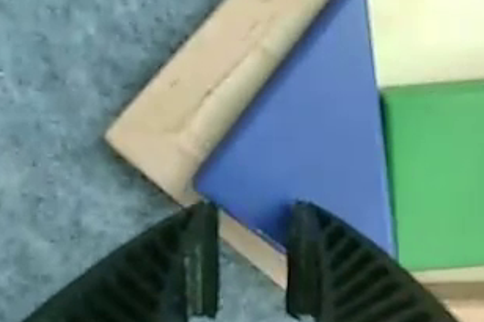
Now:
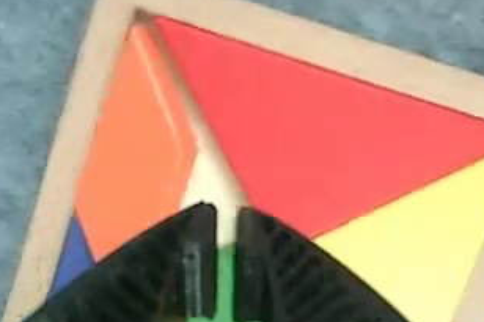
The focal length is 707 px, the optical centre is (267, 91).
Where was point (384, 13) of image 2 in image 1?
out of view
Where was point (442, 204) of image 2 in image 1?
out of view
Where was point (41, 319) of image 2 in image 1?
on the gripper
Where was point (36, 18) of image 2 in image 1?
out of view
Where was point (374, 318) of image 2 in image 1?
on the gripper
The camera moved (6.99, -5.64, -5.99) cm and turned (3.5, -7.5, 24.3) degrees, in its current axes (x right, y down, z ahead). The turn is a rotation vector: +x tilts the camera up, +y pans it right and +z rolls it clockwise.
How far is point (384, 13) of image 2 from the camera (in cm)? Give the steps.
Same point in image 1: out of view, so can't triangulate
Depth by eye: about 18.1 cm
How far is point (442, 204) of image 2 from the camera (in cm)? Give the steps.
Same point in image 1: out of view, so can't triangulate
Depth by eye: about 18.0 cm
